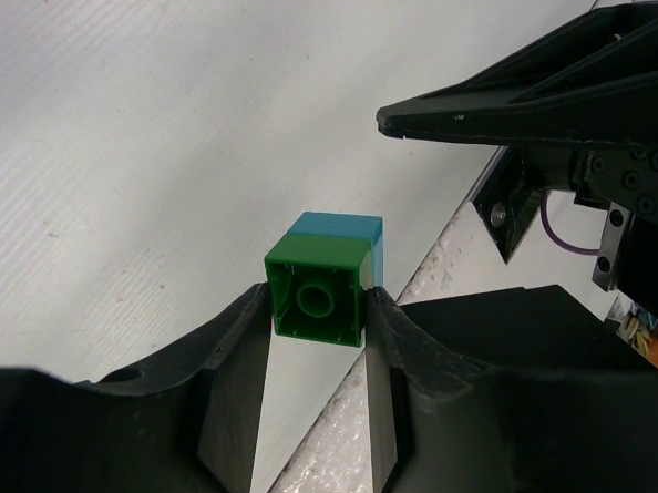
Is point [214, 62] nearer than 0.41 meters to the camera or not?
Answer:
yes
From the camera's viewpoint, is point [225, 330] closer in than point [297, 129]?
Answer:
yes
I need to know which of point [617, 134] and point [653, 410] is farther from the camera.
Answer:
point [617, 134]
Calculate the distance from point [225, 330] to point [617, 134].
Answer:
0.10 meters
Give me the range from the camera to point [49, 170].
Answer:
0.22 meters
